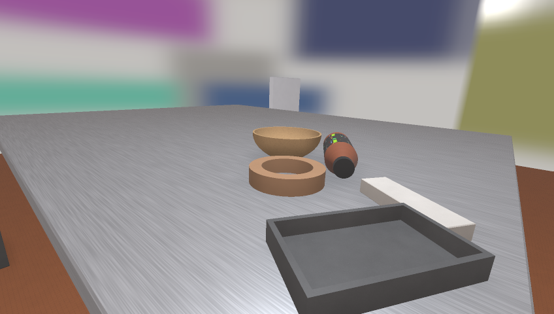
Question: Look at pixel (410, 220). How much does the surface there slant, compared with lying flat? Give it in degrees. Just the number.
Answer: 90

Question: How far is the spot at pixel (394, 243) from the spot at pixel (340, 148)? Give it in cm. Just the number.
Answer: 19.1

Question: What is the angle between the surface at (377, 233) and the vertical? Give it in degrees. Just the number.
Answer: 90

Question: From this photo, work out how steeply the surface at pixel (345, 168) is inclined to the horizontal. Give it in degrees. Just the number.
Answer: 90

